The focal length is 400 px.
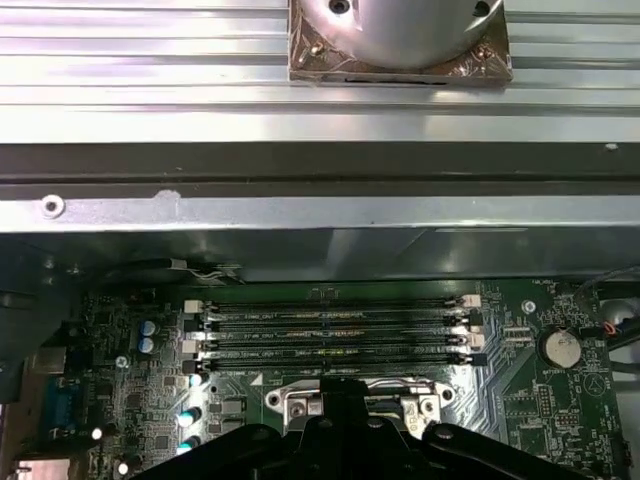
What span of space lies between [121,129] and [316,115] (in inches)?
5.18

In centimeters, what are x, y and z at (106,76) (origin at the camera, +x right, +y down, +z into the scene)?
(-14.8, -11.8, 27.4)

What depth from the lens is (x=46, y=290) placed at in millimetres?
161

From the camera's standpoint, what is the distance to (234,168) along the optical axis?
81 millimetres

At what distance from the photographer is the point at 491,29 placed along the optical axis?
0.924 feet

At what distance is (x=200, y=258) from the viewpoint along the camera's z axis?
0.571 feet

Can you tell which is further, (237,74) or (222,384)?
(237,74)

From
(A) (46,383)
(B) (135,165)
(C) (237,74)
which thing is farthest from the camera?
(C) (237,74)

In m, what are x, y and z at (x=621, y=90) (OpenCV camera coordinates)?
(0.223, -0.114, 0.288)

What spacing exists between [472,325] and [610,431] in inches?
3.96

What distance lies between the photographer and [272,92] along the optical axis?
27.9 cm

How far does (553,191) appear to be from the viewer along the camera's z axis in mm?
85

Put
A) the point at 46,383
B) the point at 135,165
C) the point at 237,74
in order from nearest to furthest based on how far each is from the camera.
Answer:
1. the point at 135,165
2. the point at 46,383
3. the point at 237,74

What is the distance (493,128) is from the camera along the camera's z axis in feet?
0.912

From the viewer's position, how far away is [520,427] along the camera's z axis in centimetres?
21.5

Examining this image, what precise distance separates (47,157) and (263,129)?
0.656 ft

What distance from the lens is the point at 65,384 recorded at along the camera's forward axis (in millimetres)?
209

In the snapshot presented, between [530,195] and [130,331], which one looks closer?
[530,195]

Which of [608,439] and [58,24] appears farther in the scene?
[58,24]

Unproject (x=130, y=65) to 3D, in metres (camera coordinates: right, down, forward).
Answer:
(-0.133, -0.128, 0.278)

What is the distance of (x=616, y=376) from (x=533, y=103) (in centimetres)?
19.0

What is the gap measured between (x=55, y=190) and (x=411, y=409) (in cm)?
19.2
